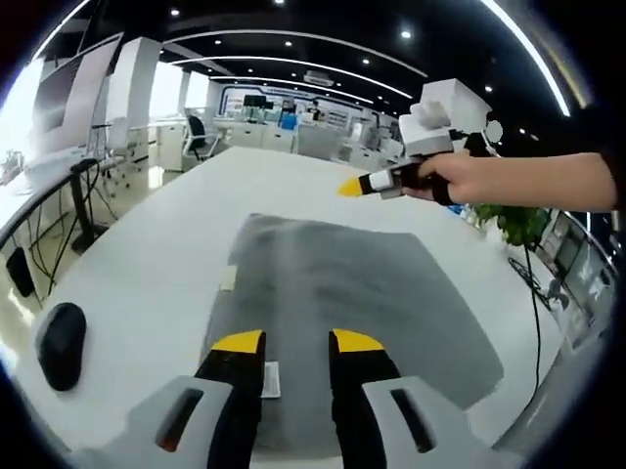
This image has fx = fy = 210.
Operator: Compute the depth of the spot at (142, 239) in camera coordinates. Measure in centimeters. Number only.
Robot: 23.7
Operator: Relative to the spot at (441, 174), how far back does the spot at (401, 230) sit? Measure in centimeters. Number only.
Robot: 25.3
Operator: More than 20 cm between the camera and the spot at (203, 227)? Answer yes or no.
Robot: Yes
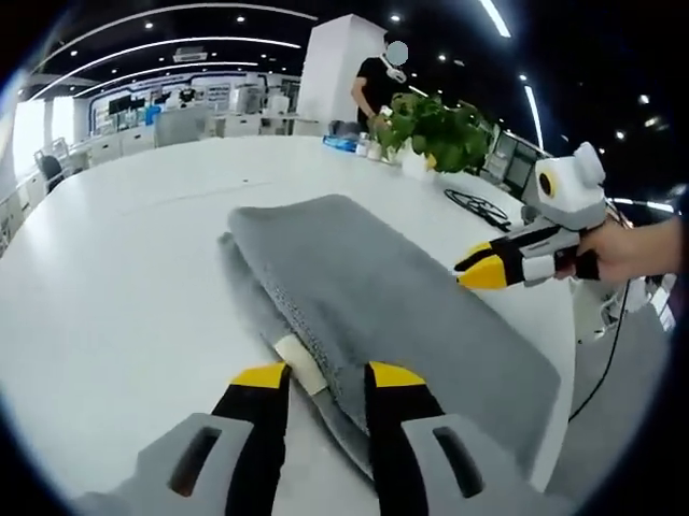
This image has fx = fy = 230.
Operator: Compute the depth of the spot at (195, 239) in camera coordinates. Measure in centimeters. Number only.
Robot: 22.0
Operator: More than 90 cm between the camera and the spot at (399, 84)? Answer yes or no.
Robot: Yes
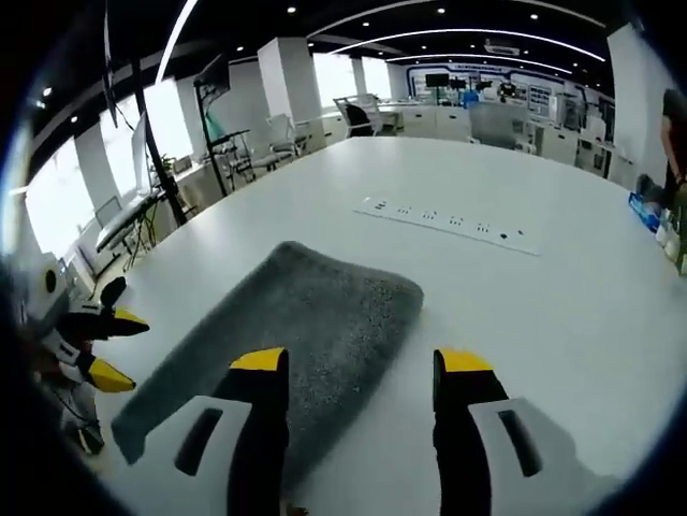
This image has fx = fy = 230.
Operator: Compute the depth of the spot at (382, 139) in camera coordinates. Measure in centimeters. Number only.
Robot: 83.9
Operator: More than 10 cm between the camera and the spot at (305, 280)? Answer yes or no.
Robot: Yes
